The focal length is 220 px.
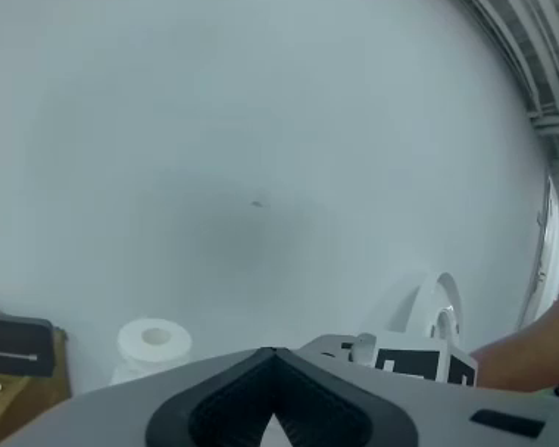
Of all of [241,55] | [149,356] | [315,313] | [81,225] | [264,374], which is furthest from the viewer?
[315,313]

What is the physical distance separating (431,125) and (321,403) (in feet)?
3.021

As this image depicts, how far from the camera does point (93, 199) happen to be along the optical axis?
374mm

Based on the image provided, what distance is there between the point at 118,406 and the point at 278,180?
48.7 cm

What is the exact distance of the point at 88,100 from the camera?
0.350 m

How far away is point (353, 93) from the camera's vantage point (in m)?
0.562

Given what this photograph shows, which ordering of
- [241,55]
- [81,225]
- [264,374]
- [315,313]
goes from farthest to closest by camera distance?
[315,313]
[241,55]
[81,225]
[264,374]

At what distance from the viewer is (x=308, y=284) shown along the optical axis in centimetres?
55.2

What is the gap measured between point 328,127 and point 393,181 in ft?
0.860

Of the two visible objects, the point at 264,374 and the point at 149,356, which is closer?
the point at 264,374

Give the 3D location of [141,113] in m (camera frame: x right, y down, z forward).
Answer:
(-0.282, -0.231, 0.393)

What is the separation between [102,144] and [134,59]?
203 mm

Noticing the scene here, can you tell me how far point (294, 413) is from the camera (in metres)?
0.081

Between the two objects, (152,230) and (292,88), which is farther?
(292,88)

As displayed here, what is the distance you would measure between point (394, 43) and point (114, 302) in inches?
44.44

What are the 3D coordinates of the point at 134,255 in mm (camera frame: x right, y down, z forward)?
(-302, 63, 410)

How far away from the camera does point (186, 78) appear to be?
0.417 meters

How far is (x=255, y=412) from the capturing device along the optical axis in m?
0.082

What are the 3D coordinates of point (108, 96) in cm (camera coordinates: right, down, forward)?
(-35.6, -27.4, 36.4)

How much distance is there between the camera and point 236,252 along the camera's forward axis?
484 mm

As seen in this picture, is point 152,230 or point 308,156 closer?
point 152,230

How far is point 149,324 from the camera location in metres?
0.276

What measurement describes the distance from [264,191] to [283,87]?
261 millimetres
